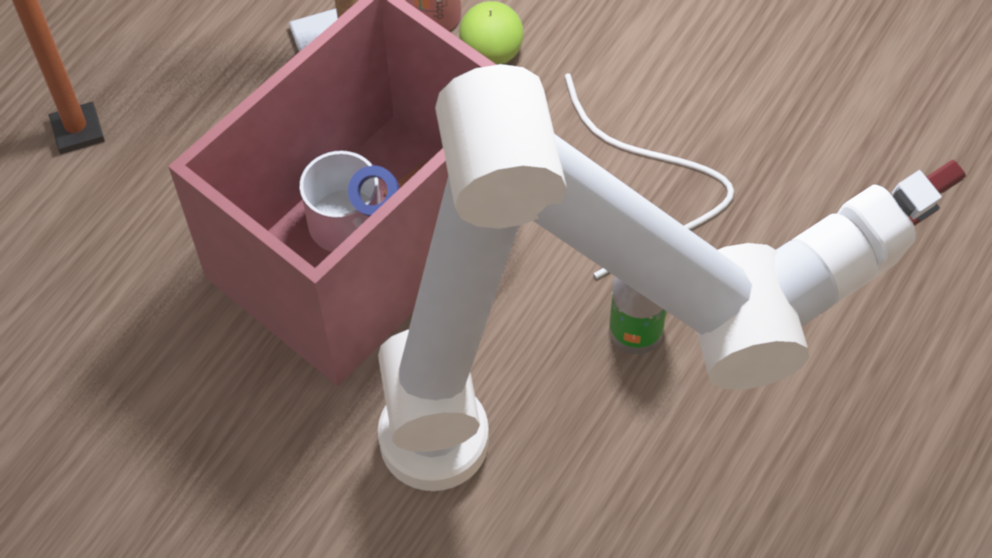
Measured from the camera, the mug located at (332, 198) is 6.1 ft away.
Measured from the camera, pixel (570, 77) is 6.4 ft away.
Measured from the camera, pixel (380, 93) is 6.1 ft away.
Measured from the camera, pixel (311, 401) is 5.7 ft away.
